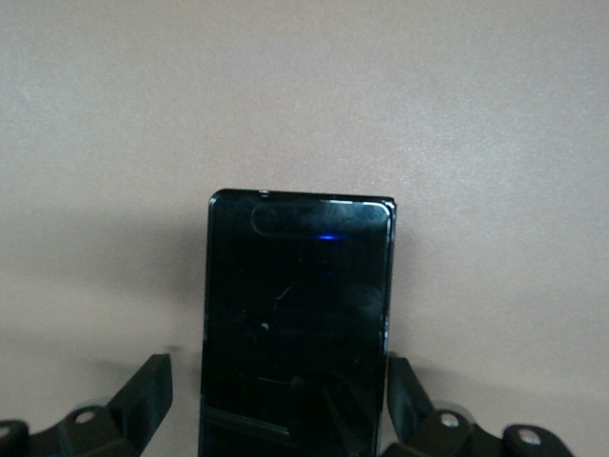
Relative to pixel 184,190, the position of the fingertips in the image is lower.
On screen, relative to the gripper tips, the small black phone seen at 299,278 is higher.
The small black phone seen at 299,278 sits 5 centimetres from the gripper's fingertips.
